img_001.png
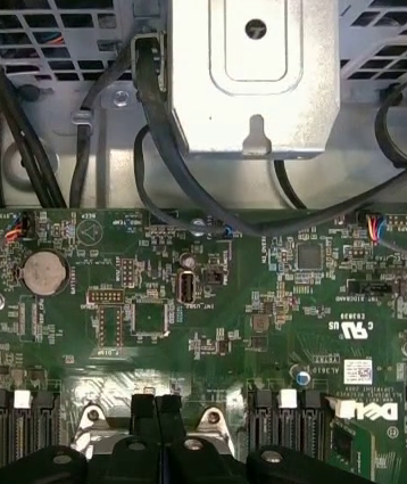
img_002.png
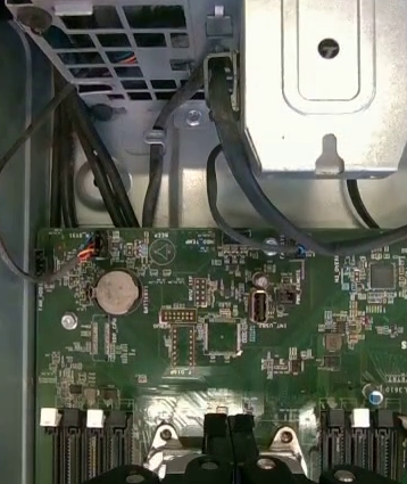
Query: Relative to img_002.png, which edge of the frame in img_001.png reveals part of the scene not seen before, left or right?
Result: right
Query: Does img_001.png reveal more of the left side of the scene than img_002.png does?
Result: no
